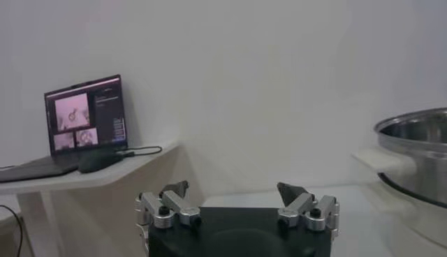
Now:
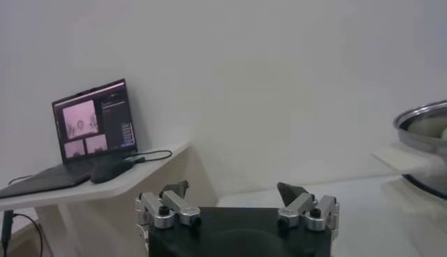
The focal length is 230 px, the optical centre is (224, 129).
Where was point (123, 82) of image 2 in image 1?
[119, 78]
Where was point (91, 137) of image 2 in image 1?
[81, 131]
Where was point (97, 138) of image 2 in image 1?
[88, 132]
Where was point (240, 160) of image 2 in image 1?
[229, 161]
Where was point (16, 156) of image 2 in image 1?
[2, 145]
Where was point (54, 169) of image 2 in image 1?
[41, 160]
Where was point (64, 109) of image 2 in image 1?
[56, 101]
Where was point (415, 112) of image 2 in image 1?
[394, 120]
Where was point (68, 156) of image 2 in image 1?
[56, 147]
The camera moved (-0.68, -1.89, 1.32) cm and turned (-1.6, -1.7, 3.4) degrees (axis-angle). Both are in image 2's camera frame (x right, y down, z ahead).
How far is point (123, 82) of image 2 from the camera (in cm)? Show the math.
Match in image 1: (119, 78)
Lens distortion: small
With the camera's turn undone = (119, 78) rotated by (1.6, 1.7, -3.4) degrees = (124, 78)
Shift in y = 78 - 82 = -4 px, too small to triangulate
Depth ≈ 78.5 cm
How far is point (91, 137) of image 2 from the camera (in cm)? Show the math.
Match in image 1: (81, 131)
Lens distortion: small
With the camera's turn undone = (81, 131) rotated by (1.6, 1.7, -3.4) degrees = (91, 133)
Shift in y = 133 - 137 = -4 px, too small to triangulate
Depth ≈ 84.6 cm
